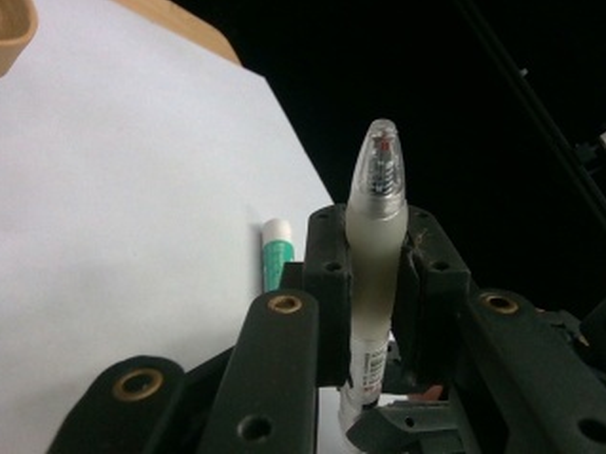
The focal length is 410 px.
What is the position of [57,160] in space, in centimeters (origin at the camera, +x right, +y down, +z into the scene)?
(-13.5, -3.7, 23.6)

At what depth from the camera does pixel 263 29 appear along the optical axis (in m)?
1.314

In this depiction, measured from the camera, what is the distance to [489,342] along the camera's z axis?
61mm

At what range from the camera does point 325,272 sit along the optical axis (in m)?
0.078

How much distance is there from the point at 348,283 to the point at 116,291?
0.585ft

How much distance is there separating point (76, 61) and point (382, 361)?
294 mm

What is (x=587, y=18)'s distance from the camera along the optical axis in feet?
3.045

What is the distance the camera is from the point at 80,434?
5.1 cm

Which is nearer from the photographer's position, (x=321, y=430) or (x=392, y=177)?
(x=392, y=177)

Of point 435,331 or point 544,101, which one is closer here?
point 435,331

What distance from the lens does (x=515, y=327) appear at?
63 mm

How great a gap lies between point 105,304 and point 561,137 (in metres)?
1.064

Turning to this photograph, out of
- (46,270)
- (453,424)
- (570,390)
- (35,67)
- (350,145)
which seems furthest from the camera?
(350,145)

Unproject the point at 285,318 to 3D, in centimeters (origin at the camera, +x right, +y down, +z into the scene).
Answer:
(-0.3, 1.5, 6.8)

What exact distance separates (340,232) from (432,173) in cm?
105.9

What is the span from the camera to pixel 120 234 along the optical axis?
0.242 m

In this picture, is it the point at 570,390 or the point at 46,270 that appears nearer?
the point at 570,390

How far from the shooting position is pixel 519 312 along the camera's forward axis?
0.067m

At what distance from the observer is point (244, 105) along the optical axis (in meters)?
0.479

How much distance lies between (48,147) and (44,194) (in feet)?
0.109

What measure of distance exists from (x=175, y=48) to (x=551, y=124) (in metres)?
0.911

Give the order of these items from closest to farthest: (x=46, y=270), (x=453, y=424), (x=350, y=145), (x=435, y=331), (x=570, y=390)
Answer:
1. (x=570, y=390)
2. (x=435, y=331)
3. (x=453, y=424)
4. (x=46, y=270)
5. (x=350, y=145)

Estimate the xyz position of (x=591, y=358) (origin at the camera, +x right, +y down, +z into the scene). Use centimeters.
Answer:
(12.7, 5.8, 17.2)
